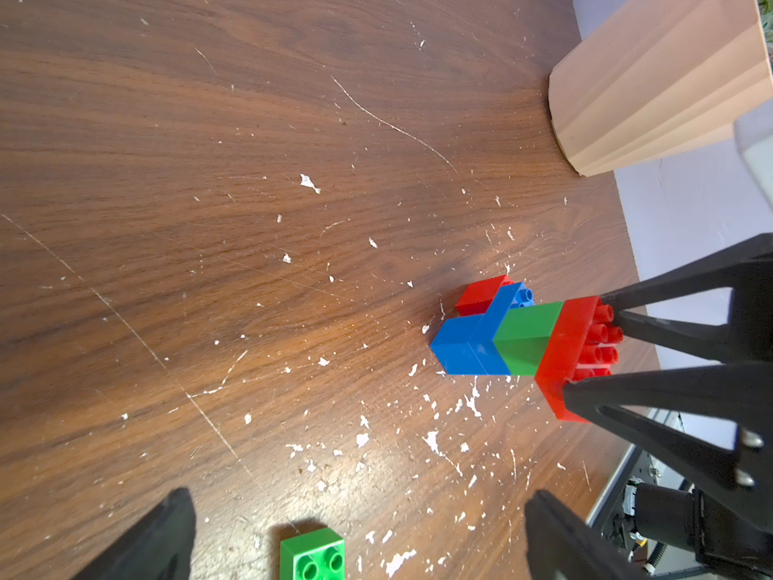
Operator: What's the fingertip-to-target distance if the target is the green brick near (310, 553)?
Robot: Around 119 mm to the green brick near (310, 553).
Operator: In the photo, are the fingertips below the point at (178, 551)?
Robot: No.
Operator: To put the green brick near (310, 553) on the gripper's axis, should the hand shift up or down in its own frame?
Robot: It's down in the gripper's frame.
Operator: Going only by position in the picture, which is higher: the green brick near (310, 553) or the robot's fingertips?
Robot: The robot's fingertips are higher in the picture.
